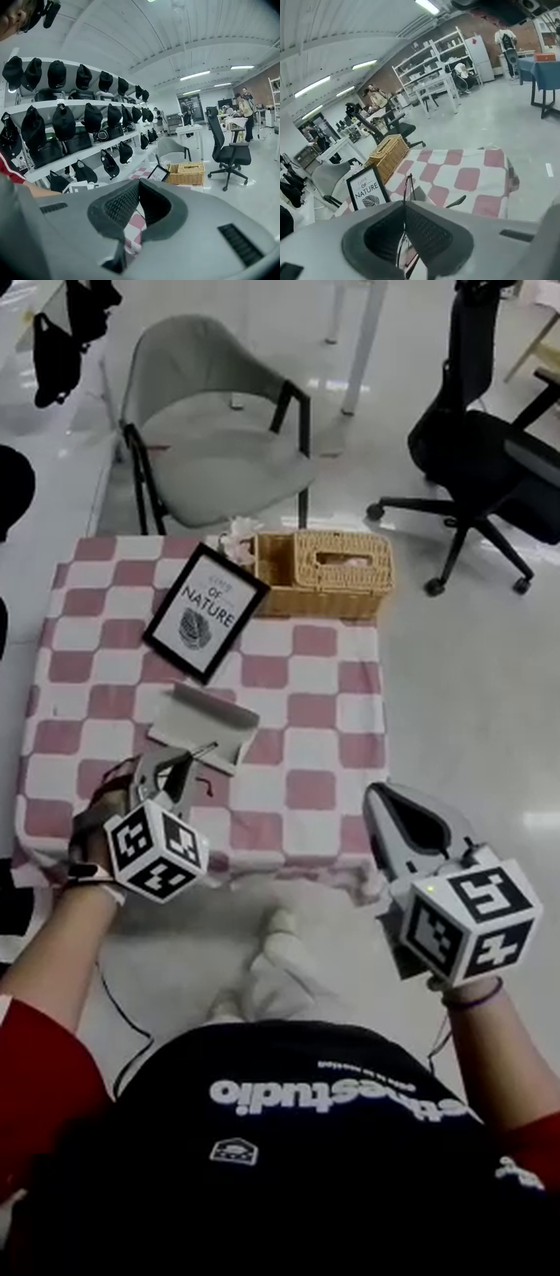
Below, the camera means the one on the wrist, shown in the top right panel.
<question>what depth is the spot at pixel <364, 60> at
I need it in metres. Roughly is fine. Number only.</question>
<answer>3.6</answer>
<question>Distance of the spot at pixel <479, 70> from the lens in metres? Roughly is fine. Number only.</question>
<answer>3.1</answer>
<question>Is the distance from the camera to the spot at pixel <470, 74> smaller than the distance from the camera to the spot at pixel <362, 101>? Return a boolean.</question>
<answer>true</answer>
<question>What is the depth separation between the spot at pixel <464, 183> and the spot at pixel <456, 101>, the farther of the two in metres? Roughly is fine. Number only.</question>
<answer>2.5</answer>
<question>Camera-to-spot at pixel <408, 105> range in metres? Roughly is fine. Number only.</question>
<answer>5.1</answer>
